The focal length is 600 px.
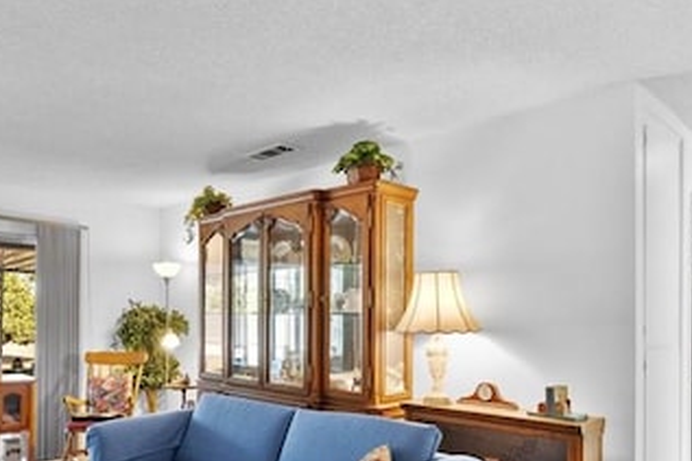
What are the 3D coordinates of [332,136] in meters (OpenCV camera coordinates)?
(-0.11, -0.57, 3.95)

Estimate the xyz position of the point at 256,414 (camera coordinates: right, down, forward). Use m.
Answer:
(-0.48, 0.97, 3.03)

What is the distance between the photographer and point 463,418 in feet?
10.2

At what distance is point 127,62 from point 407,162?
6.29 feet

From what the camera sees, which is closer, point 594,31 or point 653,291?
point 594,31

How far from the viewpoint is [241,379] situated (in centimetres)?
393

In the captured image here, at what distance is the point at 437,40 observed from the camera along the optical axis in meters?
2.72

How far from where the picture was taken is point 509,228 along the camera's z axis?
3.53 meters

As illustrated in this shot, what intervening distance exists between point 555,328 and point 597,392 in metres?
0.37

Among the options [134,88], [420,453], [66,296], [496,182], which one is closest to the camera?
[420,453]

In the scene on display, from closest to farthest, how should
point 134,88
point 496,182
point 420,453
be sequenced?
1. point 420,453
2. point 134,88
3. point 496,182

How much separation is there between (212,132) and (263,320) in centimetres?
122

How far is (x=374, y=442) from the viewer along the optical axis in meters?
2.55

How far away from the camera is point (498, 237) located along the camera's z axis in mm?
3560

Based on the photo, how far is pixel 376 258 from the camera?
11.3 ft

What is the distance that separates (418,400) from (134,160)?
8.53 ft

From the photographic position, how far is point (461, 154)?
3.80 m

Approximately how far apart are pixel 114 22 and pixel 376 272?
182cm

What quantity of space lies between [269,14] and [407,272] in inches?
70.6

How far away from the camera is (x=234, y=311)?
161 inches

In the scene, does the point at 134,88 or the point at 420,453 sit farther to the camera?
the point at 134,88

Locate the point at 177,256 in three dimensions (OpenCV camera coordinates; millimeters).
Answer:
(-1689, 268, 5818)
